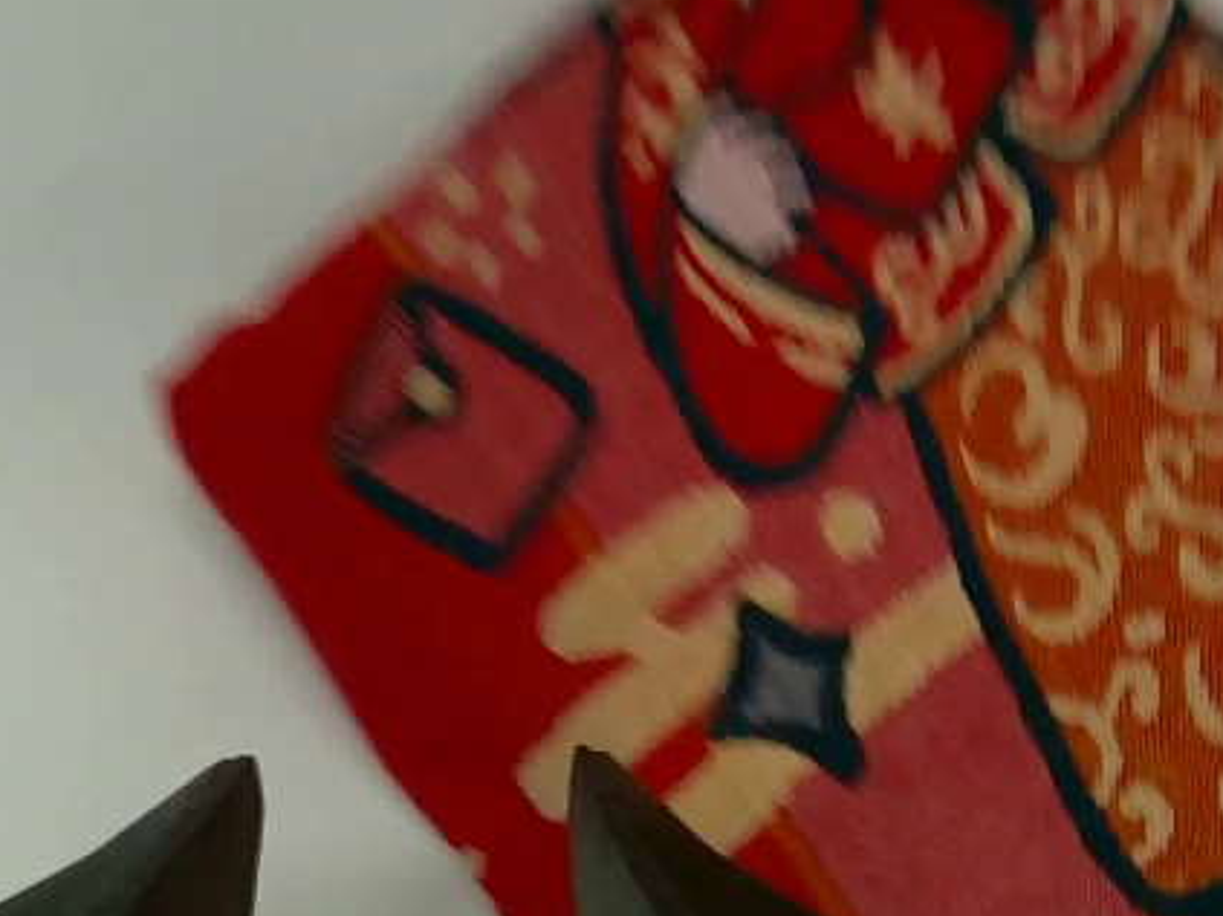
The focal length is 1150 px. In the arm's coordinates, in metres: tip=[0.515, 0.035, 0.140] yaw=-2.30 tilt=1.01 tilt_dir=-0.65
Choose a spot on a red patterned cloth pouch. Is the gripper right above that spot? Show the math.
Red patterned cloth pouch: pixel (837, 420)
Where the gripper would land: (489, 781)
Gap right in the picture ≈ 0.069 m
Gap up in the picture ≈ 0.066 m
Picture right, in the arm's axes = (cos(yaw), sin(yaw)) = (cos(-2.30), sin(-2.30)) = (-0.666, -0.746)
Picture up, in the arm's axes = (-sin(yaw), cos(yaw)) = (0.746, -0.666)
Move = gap right × picture right + gap up × picture up = 0.069 × (-0.666, -0.746) + 0.066 × (0.746, -0.666) = (0.003, -0.095) m
New position = tip + move = (0.515, 0.035) + (0.003, -0.095) = (0.518, -0.060) m
Length of the move = √(0.003² + (-0.095)²) = 0.095 m
Lined up (within 0.02 m)? 0.095 ≥ 0.02, so no
